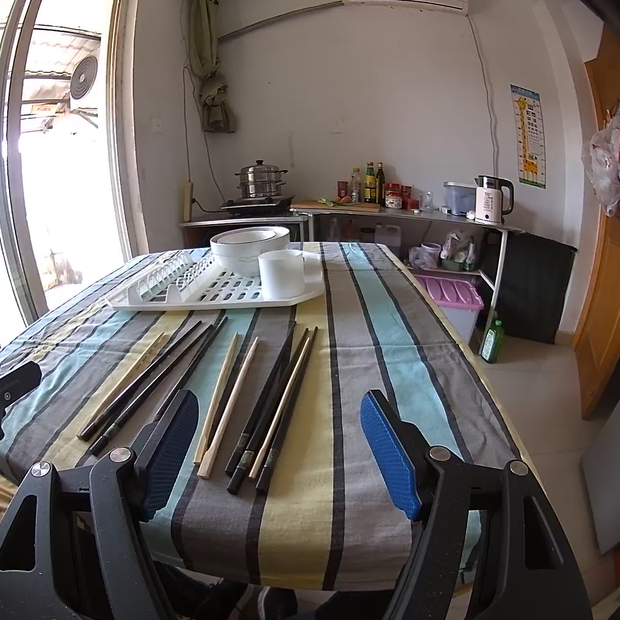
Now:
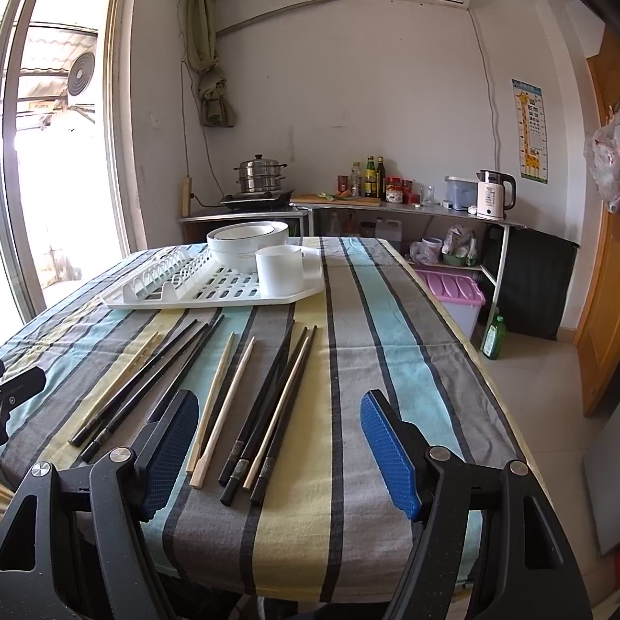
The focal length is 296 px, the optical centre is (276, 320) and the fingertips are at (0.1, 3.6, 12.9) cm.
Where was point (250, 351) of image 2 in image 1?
[253, 351]
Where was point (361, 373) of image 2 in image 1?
[360, 371]
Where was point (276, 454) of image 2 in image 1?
[280, 446]
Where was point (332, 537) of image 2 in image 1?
[334, 523]
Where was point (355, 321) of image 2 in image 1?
[355, 322]
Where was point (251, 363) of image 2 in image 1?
[255, 362]
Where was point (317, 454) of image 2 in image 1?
[319, 446]
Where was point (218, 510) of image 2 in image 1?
[224, 498]
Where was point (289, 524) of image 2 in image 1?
[293, 511]
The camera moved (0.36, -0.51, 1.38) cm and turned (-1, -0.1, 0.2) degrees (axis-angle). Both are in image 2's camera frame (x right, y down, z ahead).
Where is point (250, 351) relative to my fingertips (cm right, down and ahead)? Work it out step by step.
Same point in image 1: (253, 351)
Lens distortion: small
Without the rotation = (253, 351) rotated by (1, 0.1, -0.2) degrees = (254, 346)
Parallax in y = 346 - 351 = -5 px, too small to triangulate
Estimated depth ≈ 32.0 cm
Right of the camera = (x - centre x) × depth / focal length = (250 - 276) × 32.0 / 296 = -2.8 cm
Down from the camera = (y - centre y) × depth / focal length = (351 - 320) × 32.0 / 296 = 3.4 cm
Offset = (right, down, depth) - fingertips = (-2.8, 3.4, 32.0) - (0.1, 3.6, 12.9) = (-2.9, -0.2, 19.1) cm
Between the fingers? no
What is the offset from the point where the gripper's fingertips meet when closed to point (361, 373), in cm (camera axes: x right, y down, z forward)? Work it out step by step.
Same point in image 1: (360, 371)
Lens distortion: small
Without the rotation = (360, 371) rotated by (1, 0.1, -0.2) degrees = (360, 365)
Parallax in y = 365 - 373 = -8 px, too small to triangulate
Estimated depth ≈ 27.9 cm
Right of the camera ≈ 8.3 cm
Down from the camera ≈ 5.3 cm
Offset = (right, down, depth) - fingertips = (8.3, 5.3, 27.9) - (0.1, 3.6, 12.9) = (8.2, 1.7, 15.0) cm
Between the fingers? no
